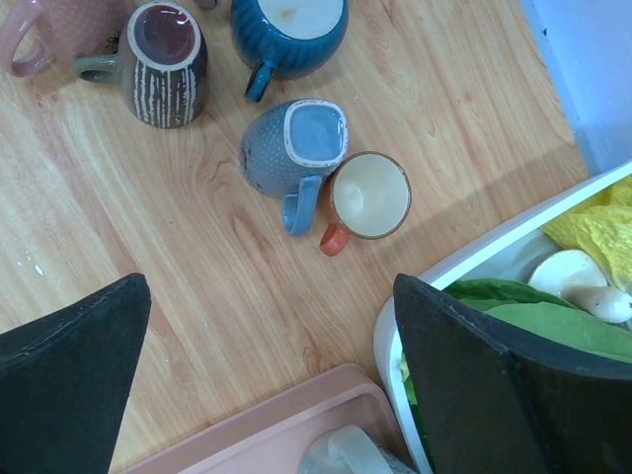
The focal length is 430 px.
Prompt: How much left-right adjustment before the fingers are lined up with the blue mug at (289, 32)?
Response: Right 1.5 cm

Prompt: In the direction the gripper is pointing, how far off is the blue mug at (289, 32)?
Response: Around 20.8 cm

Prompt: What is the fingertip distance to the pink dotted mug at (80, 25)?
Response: Around 19.8 cm

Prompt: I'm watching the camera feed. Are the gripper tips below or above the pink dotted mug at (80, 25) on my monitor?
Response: Below

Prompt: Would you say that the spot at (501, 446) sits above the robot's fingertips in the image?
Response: No

